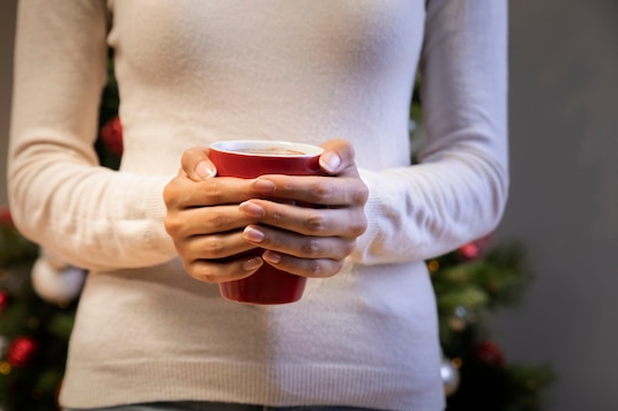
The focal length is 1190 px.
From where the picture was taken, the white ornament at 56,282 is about 1563mm away.
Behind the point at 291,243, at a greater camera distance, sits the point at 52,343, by 925mm.
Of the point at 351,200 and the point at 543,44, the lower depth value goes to the point at 351,200.
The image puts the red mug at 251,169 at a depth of 802mm.
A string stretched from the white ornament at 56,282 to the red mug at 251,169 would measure 811mm.
